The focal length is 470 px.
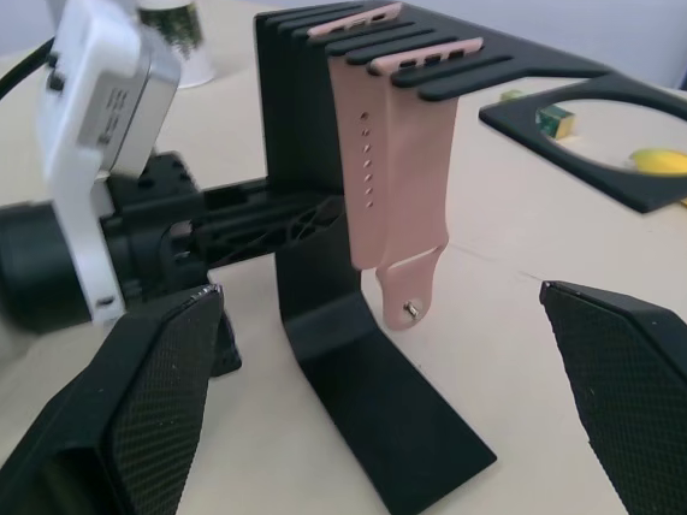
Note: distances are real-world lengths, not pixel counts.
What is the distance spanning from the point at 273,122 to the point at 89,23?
73 mm

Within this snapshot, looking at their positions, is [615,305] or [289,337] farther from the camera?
[289,337]

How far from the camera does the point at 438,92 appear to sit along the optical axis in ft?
0.37

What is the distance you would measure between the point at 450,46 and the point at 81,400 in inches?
4.64

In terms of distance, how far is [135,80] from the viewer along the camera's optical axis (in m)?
0.13

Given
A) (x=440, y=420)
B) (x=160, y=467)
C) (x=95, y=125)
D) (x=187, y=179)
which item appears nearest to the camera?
(x=160, y=467)

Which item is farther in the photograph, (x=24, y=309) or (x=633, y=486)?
(x=24, y=309)

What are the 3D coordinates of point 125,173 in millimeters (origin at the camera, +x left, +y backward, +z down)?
(69, -149, -27)

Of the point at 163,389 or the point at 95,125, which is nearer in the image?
the point at 163,389

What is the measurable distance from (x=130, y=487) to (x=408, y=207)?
12.4cm

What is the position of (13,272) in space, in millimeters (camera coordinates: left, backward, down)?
(111, -157, 5)

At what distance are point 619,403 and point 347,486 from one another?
15.9 centimetres

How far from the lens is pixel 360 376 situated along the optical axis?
246 mm

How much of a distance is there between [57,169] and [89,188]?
10 mm

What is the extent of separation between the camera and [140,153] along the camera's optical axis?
0.15 meters

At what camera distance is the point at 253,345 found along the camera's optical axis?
26.6cm

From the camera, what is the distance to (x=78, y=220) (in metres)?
0.15

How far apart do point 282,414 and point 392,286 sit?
9.4 centimetres

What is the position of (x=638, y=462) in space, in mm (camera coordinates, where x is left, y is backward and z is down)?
(-45, -73, 31)

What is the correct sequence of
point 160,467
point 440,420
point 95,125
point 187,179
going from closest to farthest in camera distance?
point 160,467 < point 95,125 < point 187,179 < point 440,420

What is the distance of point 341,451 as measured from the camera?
221 mm

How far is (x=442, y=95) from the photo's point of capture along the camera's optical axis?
0.11 m

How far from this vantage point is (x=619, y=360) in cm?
7.6
